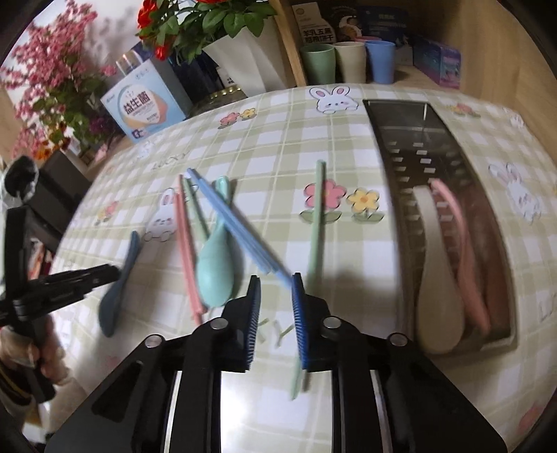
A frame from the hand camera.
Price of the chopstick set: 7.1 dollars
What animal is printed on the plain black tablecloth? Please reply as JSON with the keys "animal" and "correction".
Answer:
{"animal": "rabbit", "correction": "The tablecloth is not plain black; it has a pale checked pattern."}
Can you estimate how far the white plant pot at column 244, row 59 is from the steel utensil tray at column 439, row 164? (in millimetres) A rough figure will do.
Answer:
around 379 mm
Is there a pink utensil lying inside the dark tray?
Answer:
Yes, there is.
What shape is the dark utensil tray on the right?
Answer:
A rectangle with rounded corners
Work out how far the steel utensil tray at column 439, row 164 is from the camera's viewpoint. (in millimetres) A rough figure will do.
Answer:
around 183 mm
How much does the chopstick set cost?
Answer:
The chopstick set costs 7.1 dollars.
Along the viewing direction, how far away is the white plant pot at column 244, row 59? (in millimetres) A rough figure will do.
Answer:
around 316 mm
